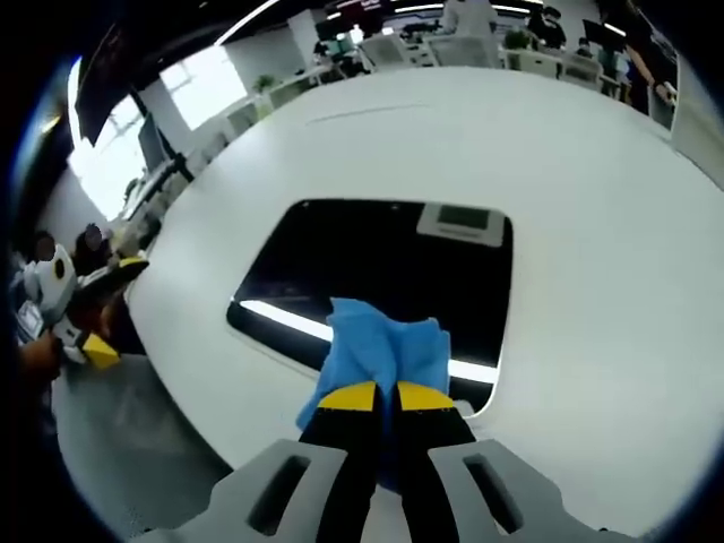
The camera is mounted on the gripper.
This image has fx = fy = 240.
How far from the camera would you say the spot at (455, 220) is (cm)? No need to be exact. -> 18 cm from the camera.
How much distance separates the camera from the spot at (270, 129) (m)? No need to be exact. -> Looks like 0.56 m.
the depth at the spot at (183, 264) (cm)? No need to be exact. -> Depth: 28 cm.
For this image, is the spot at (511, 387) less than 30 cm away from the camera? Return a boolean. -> True
